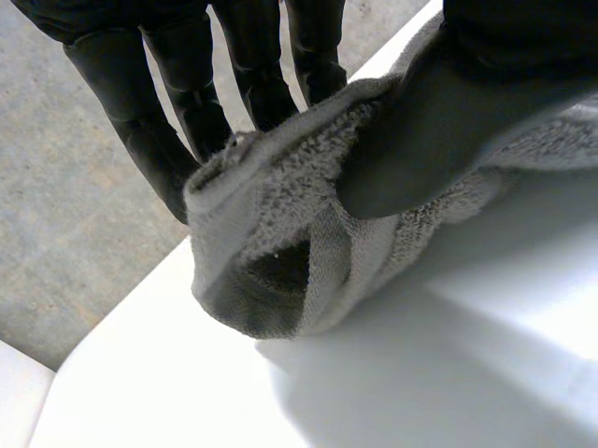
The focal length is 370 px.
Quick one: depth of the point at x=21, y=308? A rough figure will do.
about 52 cm
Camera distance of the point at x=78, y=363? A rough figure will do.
about 48 cm
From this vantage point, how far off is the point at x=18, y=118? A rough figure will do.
about 48 cm
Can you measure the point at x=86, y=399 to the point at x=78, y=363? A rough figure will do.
about 13 cm
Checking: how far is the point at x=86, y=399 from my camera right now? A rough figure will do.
about 38 cm
